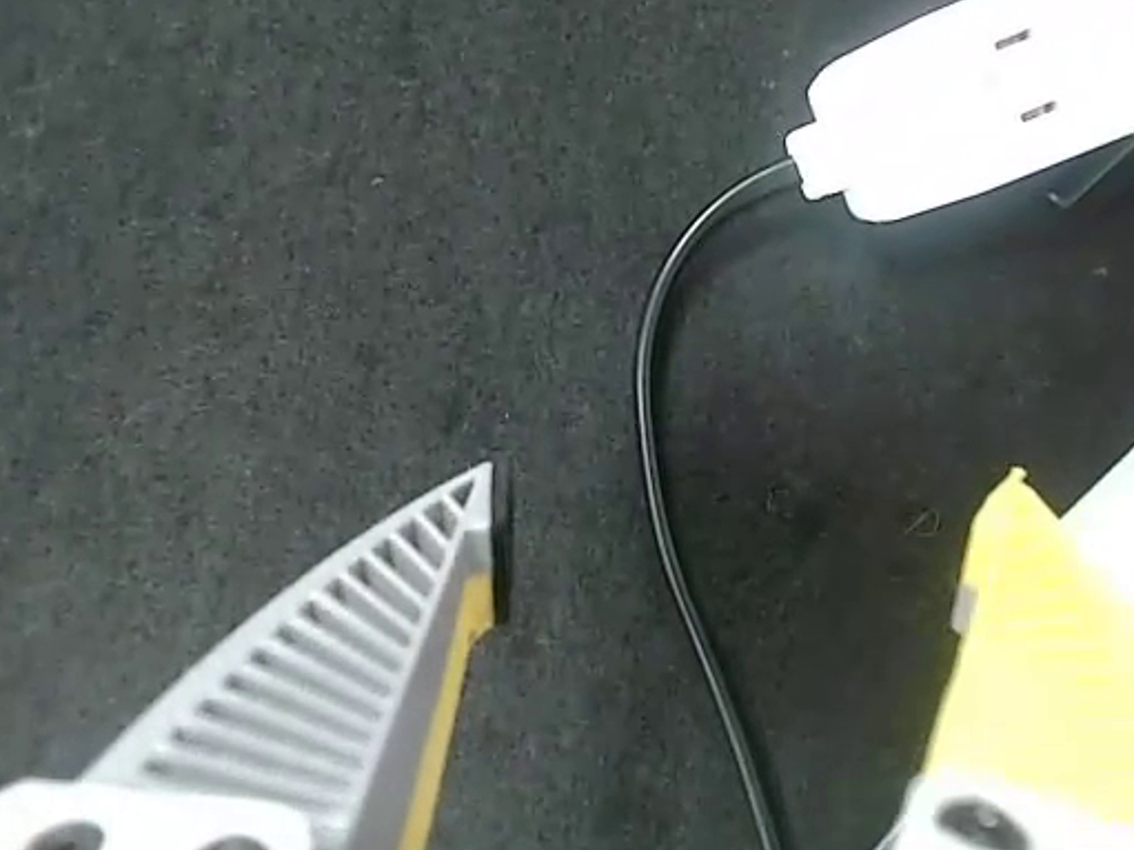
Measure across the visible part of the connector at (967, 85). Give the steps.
Actual size ≈ 2.9 cm
Endpoints: (938, 12), (1006, 183)
Size in the image = √((1006 − 938)² + (183 − 12)²) = 184 px
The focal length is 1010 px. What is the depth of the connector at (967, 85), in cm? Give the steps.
Depth = focal length × actual size ÷ size in the image = 1010 × 2.9 ÷ 184 = 15.9 cm
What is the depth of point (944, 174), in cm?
15.9
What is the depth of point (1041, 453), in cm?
17.0
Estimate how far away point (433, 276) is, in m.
0.176
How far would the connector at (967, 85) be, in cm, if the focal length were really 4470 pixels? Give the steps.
Depth = focal length × actual size ÷ size in the image = 4470 × 2.9 ÷ 184 = 70.5 cm
